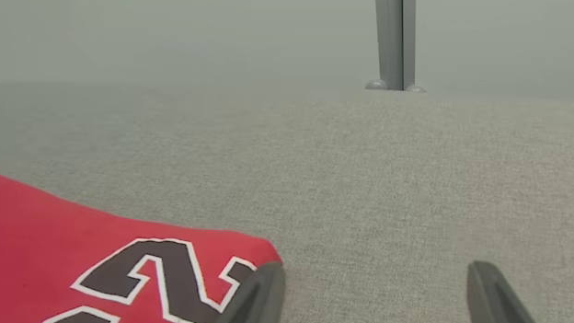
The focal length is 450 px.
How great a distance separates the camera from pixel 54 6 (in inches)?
37.13

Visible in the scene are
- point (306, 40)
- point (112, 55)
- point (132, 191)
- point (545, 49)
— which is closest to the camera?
point (132, 191)

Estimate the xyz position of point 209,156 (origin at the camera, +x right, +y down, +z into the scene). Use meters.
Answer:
(-0.056, -0.002, 0.353)

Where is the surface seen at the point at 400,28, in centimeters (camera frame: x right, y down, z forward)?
(17.2, -20.1, 70.9)

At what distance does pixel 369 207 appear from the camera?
270 mm

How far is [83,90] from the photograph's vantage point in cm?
53.9

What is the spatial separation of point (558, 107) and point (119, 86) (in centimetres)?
43.7

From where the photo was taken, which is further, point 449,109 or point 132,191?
point 449,109

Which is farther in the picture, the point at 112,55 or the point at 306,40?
the point at 112,55

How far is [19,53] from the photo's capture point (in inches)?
41.35

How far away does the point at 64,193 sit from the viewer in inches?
13.35

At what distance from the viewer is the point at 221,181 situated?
0.32m

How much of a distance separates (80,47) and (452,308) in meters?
0.95

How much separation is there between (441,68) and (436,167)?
17.38 inches

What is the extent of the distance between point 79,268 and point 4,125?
0.32 metres

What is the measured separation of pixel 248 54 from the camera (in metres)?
0.84

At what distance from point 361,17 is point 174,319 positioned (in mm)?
629

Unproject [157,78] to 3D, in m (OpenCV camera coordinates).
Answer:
(-0.238, -0.151, 0.942)

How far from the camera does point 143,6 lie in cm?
87.0

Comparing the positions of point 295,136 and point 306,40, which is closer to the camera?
point 295,136

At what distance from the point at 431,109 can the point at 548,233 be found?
18.0 centimetres

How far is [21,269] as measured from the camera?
0.703 feet

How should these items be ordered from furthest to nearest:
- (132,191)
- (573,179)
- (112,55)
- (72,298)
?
(112,55), (132,191), (573,179), (72,298)
